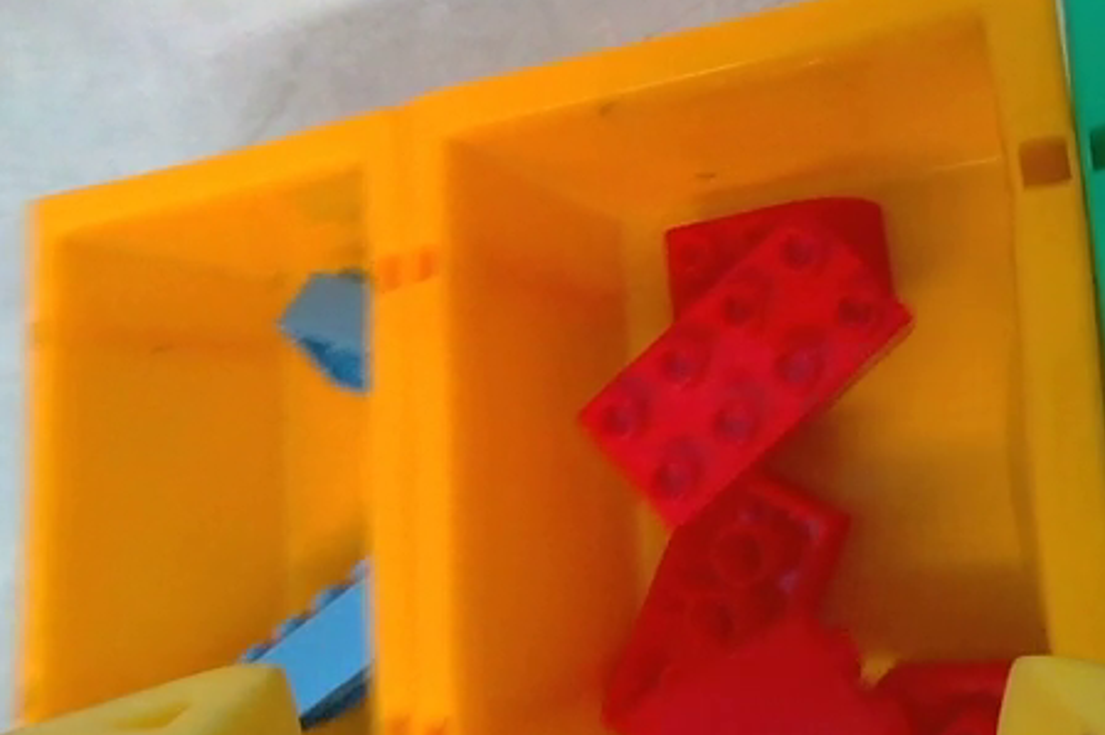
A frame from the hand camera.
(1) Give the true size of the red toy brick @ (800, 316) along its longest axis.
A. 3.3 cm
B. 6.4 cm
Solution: B
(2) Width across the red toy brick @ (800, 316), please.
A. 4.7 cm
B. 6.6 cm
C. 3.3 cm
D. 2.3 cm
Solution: C
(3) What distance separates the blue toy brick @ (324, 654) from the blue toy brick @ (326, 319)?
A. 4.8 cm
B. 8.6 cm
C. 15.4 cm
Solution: B
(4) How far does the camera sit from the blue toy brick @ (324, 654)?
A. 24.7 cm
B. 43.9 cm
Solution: A
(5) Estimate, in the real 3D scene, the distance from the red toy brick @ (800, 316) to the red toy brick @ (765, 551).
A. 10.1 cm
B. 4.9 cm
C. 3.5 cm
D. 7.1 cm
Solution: B
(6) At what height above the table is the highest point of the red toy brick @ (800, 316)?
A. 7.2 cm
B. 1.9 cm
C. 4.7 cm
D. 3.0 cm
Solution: C
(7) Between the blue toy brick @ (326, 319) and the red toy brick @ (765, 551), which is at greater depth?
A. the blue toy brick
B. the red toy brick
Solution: A
